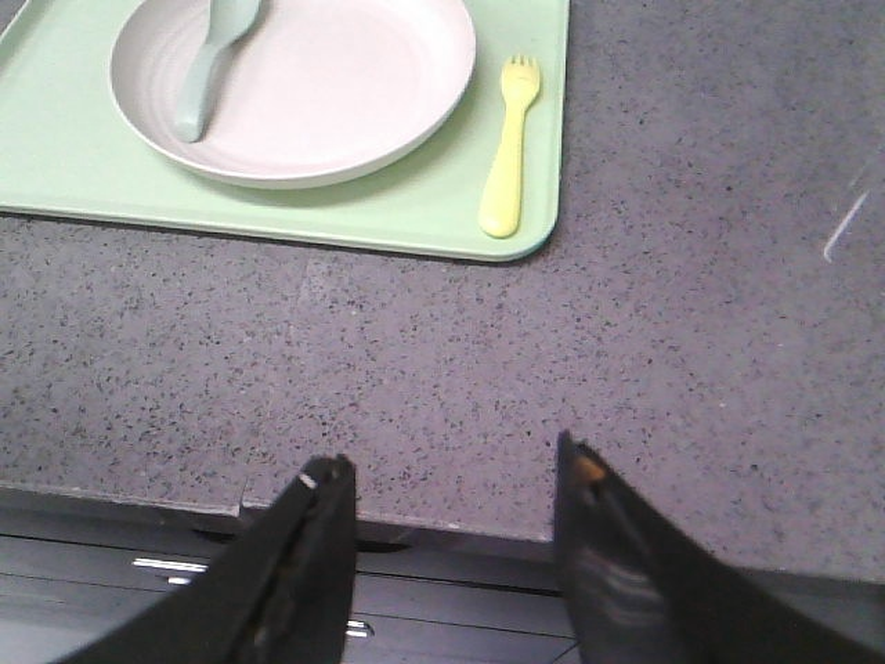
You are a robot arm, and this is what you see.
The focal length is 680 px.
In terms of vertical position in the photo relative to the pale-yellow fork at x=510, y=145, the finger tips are further down.
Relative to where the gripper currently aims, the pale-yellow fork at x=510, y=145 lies 3.8 cm to the right and 2.3 cm up.
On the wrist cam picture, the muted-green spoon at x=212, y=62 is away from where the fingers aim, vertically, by 6.8 cm up.
